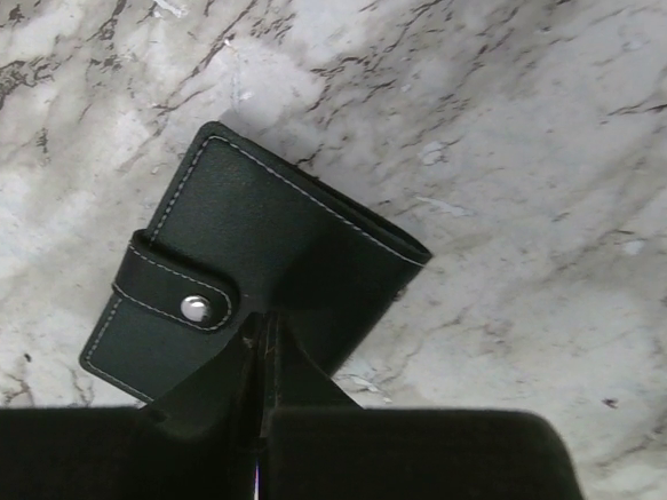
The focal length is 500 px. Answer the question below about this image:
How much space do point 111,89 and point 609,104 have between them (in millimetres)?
144

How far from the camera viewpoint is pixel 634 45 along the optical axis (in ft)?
0.464

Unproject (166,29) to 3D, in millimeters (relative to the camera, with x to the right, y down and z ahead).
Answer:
(-47, -62, 136)

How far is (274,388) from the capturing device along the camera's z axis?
0.087 m

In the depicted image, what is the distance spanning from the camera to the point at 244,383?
0.296 ft

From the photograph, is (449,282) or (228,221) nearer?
(228,221)

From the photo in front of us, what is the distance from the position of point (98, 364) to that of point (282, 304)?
73mm

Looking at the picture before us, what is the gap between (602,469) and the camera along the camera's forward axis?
212mm

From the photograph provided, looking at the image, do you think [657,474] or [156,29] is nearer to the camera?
[156,29]

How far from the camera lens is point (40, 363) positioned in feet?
0.612

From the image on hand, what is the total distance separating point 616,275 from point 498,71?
8.0 cm

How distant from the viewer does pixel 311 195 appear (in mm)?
144

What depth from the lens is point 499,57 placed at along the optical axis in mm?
142

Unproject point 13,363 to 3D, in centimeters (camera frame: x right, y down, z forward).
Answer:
(-12.9, 4.6, 18.7)

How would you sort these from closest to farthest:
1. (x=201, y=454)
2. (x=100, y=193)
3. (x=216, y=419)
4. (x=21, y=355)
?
(x=201, y=454) < (x=216, y=419) < (x=100, y=193) < (x=21, y=355)

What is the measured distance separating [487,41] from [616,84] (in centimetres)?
3.9

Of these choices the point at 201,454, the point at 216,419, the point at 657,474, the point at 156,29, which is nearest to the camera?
the point at 201,454

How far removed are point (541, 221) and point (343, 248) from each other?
65 mm

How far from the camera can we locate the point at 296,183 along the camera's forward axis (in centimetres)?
14.3

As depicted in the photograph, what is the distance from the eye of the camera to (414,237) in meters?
0.165

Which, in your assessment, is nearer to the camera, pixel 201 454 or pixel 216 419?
pixel 201 454

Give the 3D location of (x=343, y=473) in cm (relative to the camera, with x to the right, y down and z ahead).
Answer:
(0.1, 1.4, 3.1)

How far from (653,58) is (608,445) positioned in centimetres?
14.7
